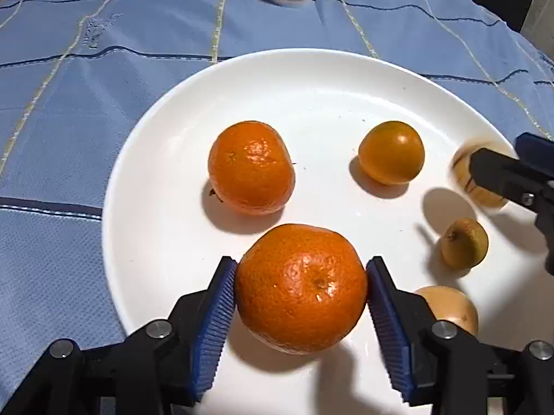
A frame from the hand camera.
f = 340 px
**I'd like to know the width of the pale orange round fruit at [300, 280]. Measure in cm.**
About 4.4 centimetres across.

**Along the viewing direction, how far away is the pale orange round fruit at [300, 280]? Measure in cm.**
9.9 centimetres or so.

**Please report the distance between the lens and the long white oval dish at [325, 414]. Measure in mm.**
I'd estimate 116 millimetres.

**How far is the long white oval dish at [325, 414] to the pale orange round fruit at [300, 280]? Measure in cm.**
Looks like 7.0 centimetres.

